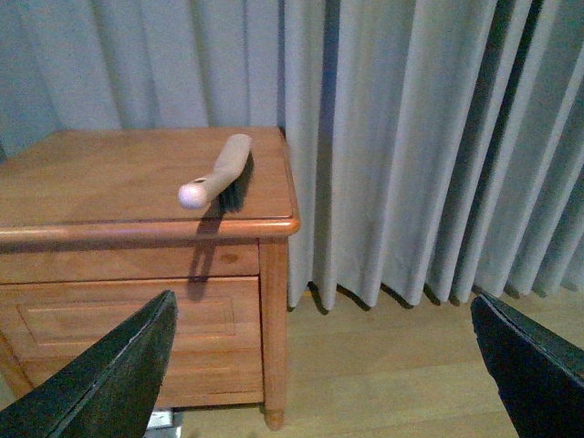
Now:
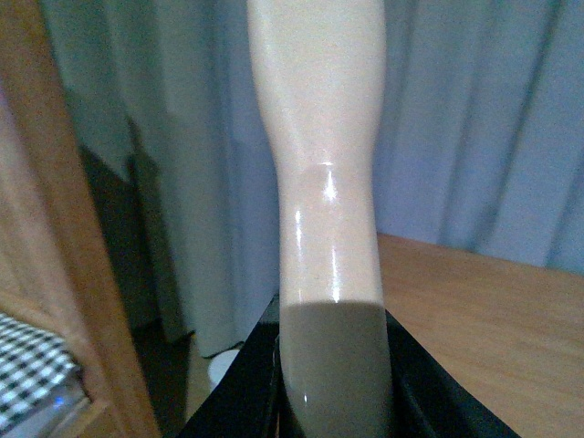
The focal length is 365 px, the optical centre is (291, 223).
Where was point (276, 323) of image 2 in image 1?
on the gripper
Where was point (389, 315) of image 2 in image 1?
on the gripper
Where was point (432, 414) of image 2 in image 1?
on the gripper
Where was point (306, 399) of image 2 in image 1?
out of view
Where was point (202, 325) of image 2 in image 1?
hidden
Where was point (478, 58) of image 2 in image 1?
out of view
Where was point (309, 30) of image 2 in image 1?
out of view
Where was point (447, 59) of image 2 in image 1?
out of view
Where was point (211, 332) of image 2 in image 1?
hidden
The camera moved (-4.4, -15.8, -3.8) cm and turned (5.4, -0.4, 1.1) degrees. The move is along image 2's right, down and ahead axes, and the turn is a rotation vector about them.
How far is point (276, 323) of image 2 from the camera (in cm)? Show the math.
In image 1: it moves with the camera, so can't triangulate
Depth by eye ≈ 8.2 cm
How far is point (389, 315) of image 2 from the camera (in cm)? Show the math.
In image 1: it moves with the camera, so can't triangulate
Depth by eye ≈ 8.5 cm
